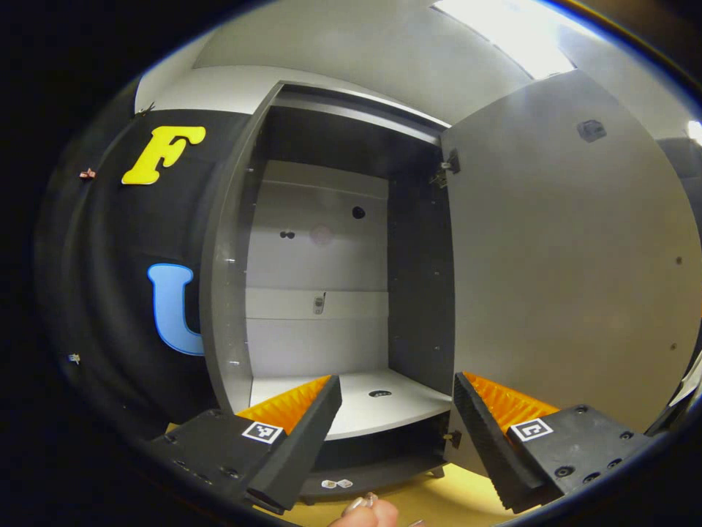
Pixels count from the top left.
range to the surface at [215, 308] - 224 millimeters.
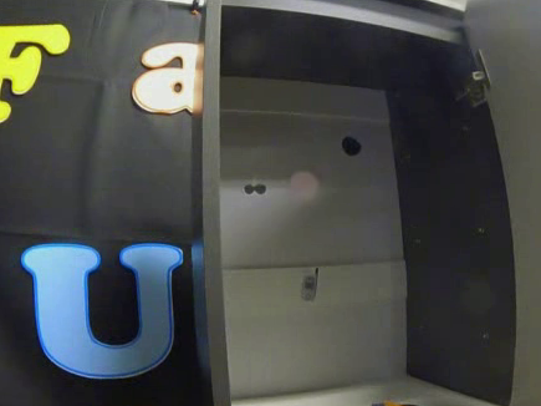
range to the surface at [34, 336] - 632 millimeters.
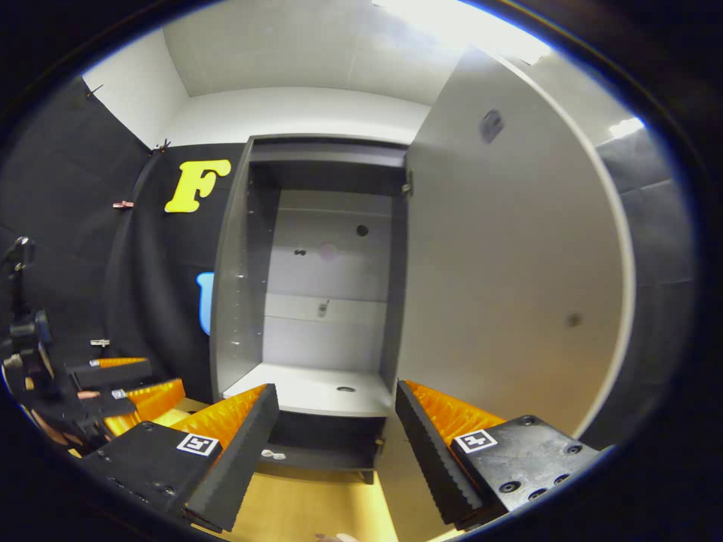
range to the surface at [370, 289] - 688 millimeters.
